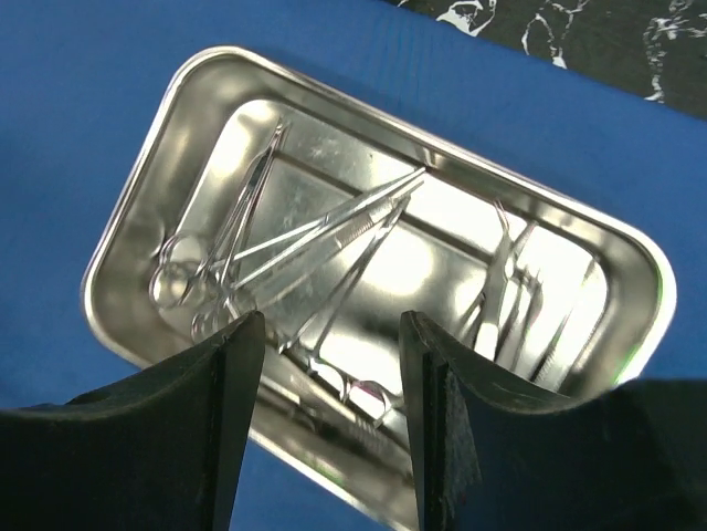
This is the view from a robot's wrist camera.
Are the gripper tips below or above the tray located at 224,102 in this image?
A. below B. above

A

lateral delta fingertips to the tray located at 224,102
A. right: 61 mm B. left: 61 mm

B

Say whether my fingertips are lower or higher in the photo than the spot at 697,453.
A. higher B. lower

A

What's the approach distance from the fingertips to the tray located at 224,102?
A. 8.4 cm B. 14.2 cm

B

